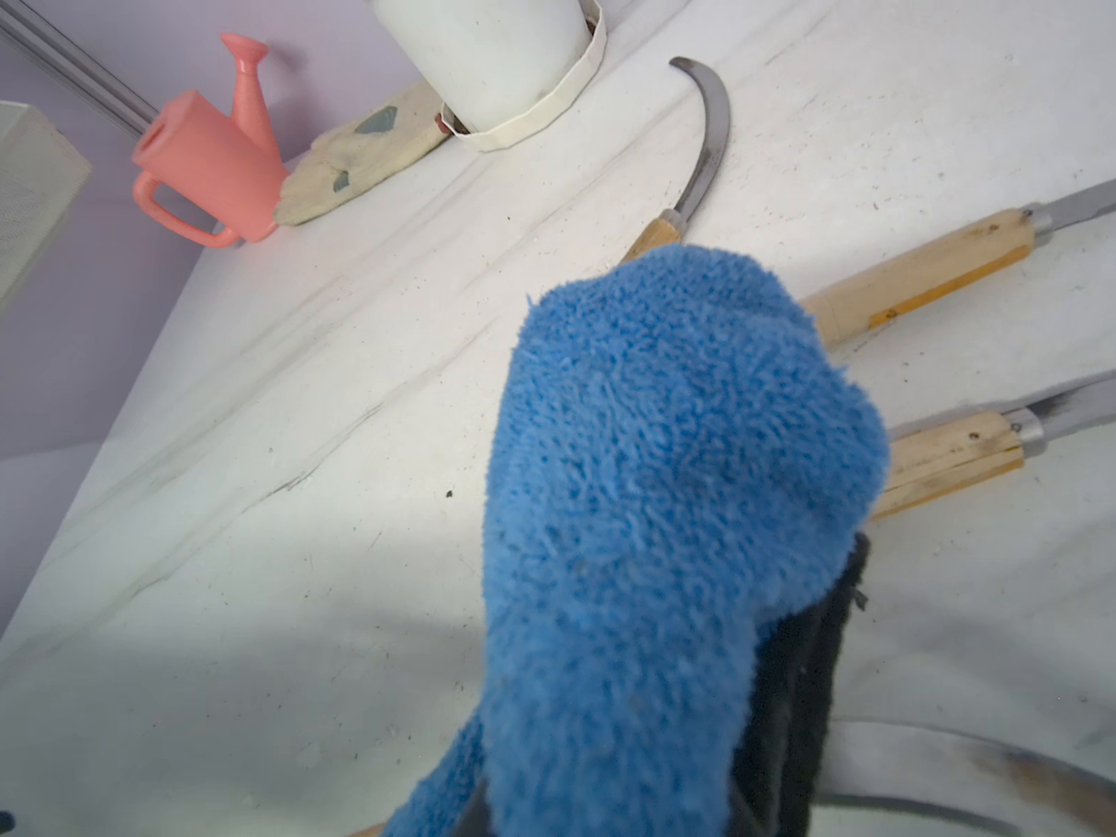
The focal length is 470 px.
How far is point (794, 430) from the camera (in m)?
0.064
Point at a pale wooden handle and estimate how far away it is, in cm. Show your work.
Position in the image: (917, 277)
Endpoints: (911, 250), (933, 300)
Size in the image = √((933 − 911)² + (300 − 250)²) = 55 px
Actual size ≈ 2.1 cm
Distance = focal length × actual size ÷ size in the image = 470 × 2.1 ÷ 55 = 17.9 cm
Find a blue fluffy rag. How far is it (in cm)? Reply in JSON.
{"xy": [689, 466], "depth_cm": 6.1}
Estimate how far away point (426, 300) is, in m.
0.366
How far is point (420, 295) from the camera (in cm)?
37.3
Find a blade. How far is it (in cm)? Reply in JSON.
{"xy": [713, 88], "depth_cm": 31.7}
